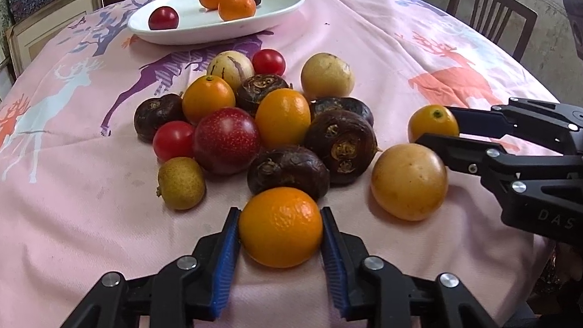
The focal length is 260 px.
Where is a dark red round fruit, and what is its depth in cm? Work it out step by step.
Location: (226, 141)
Edges: (193, 152), (257, 131)
Span in the image = √((257 - 193)² + (152 - 131)²) = 67 px
Physical span ≈ 3.7 cm
Depth = focal length · physical span / span in the image = 260 · 3.7 / 67 = 14.4 cm
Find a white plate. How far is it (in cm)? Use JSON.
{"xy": [193, 32], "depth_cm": 23.4}
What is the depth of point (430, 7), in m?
0.40
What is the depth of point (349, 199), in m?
0.14
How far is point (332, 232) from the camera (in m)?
0.10
